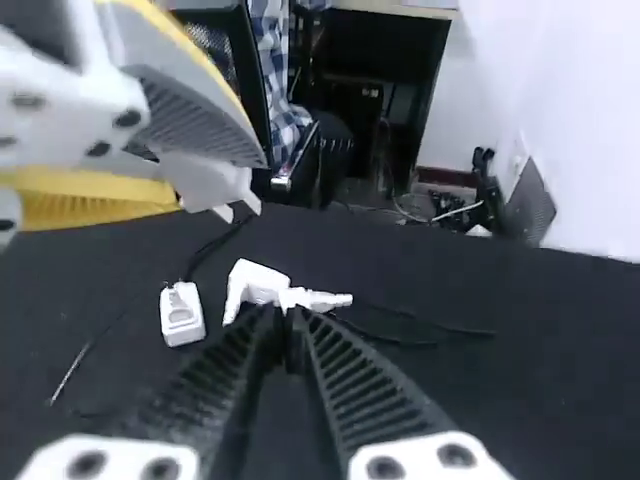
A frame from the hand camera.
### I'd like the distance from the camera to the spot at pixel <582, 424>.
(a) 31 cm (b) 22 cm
(a) 31 cm

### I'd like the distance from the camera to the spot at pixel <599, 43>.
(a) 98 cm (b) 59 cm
(a) 98 cm

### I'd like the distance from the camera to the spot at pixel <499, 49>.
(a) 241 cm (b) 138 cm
(b) 138 cm

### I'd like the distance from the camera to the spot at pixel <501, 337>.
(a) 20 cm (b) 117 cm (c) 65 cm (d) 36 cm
(d) 36 cm

